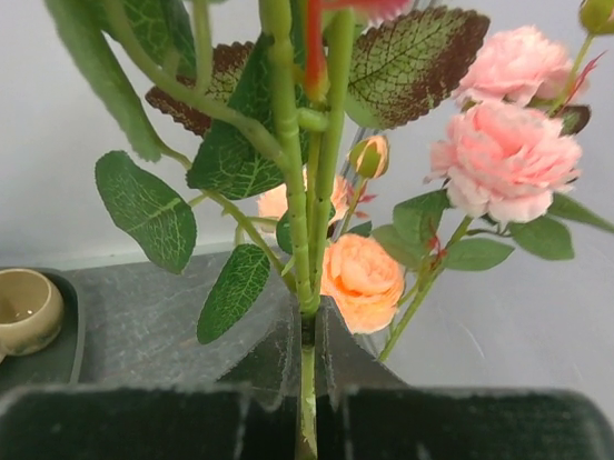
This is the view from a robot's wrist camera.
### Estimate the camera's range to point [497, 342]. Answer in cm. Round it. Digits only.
54

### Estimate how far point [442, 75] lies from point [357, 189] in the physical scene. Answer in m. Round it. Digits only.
0.22

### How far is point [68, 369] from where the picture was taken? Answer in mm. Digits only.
549

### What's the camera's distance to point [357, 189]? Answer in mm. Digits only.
318

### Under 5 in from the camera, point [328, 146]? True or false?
True

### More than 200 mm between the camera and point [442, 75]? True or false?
False

